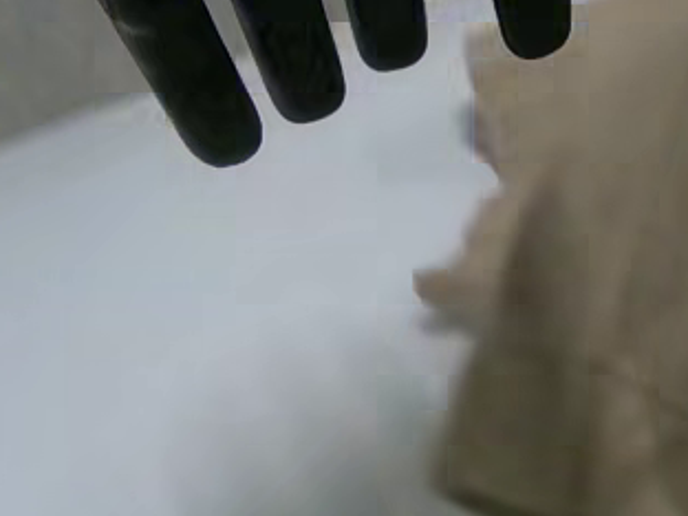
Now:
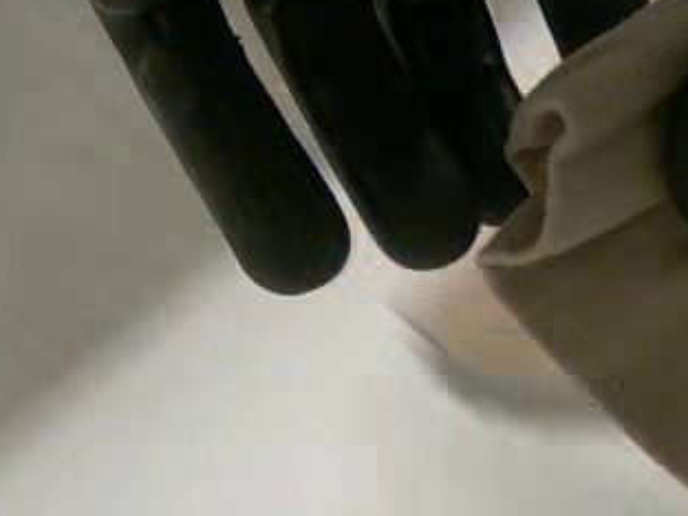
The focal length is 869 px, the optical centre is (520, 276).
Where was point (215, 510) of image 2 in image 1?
[99, 261]
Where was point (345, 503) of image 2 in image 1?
[217, 279]
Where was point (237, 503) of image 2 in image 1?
[121, 260]
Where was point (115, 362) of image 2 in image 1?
[74, 135]
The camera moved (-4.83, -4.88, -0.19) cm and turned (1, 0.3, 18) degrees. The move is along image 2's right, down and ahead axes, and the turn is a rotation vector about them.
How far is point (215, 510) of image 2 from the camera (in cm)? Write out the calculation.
Same point in image 1: (99, 261)
Lens distortion: small
With the camera's turn undone = (99, 261) rotated by (-1, -0.3, -18) degrees = (111, 408)
Parallax in x = 111 - 215 = -104 px
Pixels from centre = 111 - 520 = -409 px
Depth = (focal length · move right - pixels from centre · move ahead) / parallax = (869 · (-4.83) - (-409) · (-0.19)) / (-104) = (-4197.27 - 77.71) / (-104) = -4274.98 / (-104) = 41.1 cm
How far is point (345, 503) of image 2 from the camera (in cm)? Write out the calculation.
Same point in image 1: (217, 279)
Lens distortion: small
With the camera's turn undone = (217, 279) rotated by (-1, -0.3, -18) degrees = (230, 388)
Parallax in x = 230 - 345 = -115 px
Pixels from centre = 230 - 520 = -290 px
Depth = (focal length · move right - pixels from centre · move ahead) / parallax = (869 · (-4.83) - (-290) · (-0.19)) / (-115) = (-4197.27 - 55.1) / (-115) = -4252.37 / (-115) = 37.0 cm
